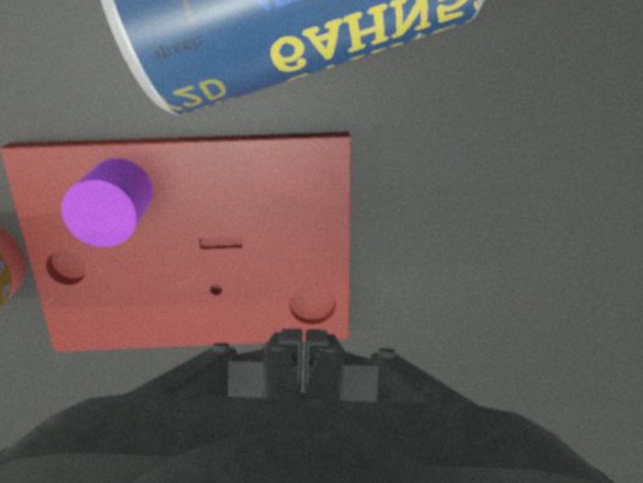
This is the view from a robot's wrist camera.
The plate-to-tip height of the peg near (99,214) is 3 centimeters.
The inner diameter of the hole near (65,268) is 2 centimeters.
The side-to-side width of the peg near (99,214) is 3 centimeters.
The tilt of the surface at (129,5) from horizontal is 14°.
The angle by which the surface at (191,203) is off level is 0°.
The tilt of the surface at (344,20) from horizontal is 31°.
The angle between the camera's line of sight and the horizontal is 64°.
